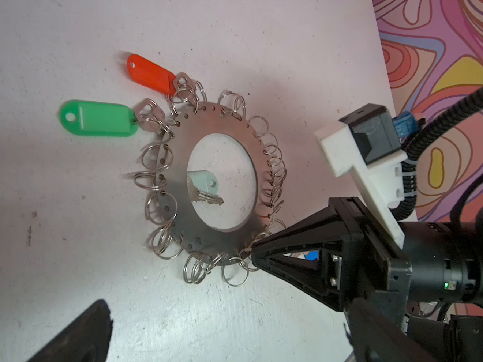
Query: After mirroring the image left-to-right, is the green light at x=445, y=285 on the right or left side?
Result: left
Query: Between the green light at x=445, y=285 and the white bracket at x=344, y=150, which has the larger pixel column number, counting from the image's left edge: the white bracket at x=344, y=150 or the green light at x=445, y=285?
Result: the green light
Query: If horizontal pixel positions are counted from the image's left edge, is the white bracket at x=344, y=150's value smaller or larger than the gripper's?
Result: larger
